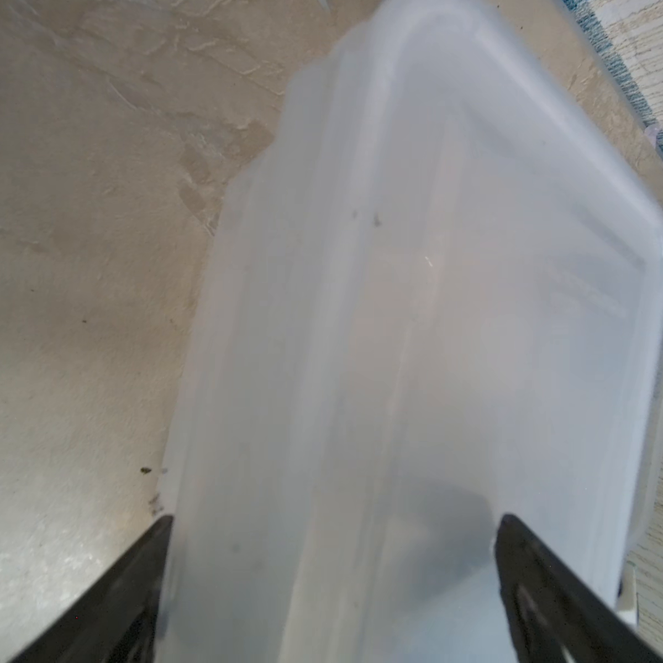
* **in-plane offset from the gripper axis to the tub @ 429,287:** 21 millimetres to the right, 56 millimetres up
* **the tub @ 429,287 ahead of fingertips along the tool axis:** 18 millimetres
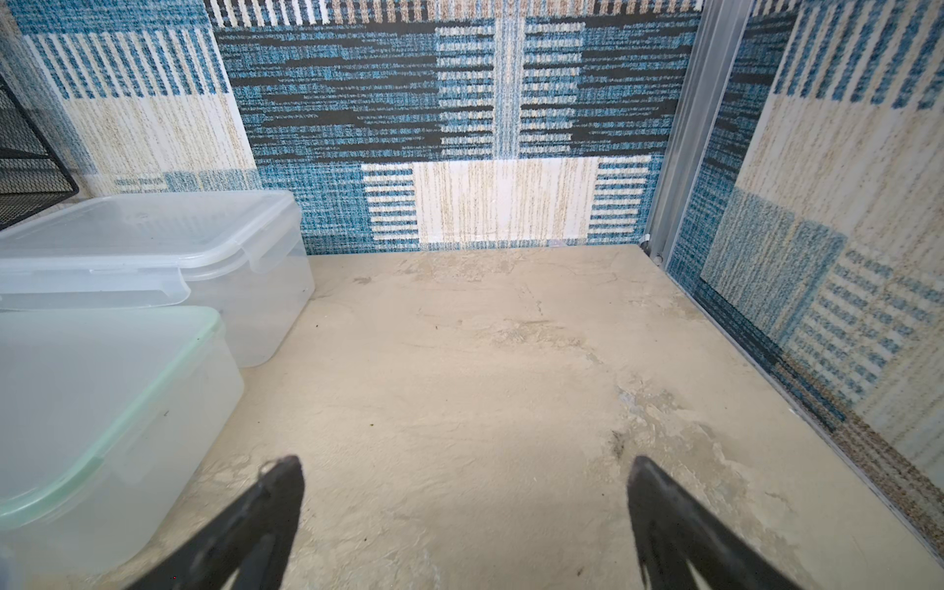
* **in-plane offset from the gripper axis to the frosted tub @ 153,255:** 227 millimetres to the left, 4 millimetres up
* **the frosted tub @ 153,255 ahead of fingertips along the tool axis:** 160 millimetres
